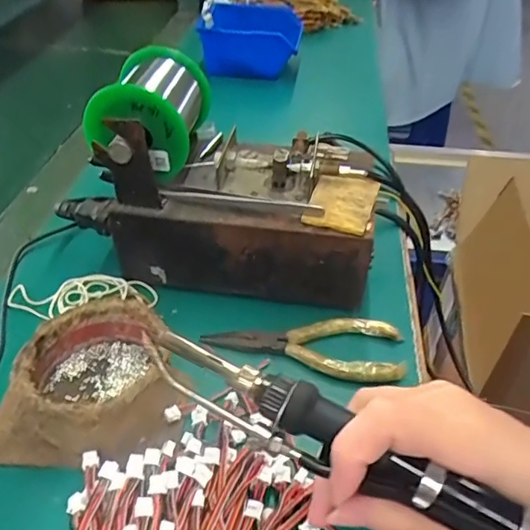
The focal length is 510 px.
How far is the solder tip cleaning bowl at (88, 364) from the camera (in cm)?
30.0
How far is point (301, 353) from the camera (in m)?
0.339
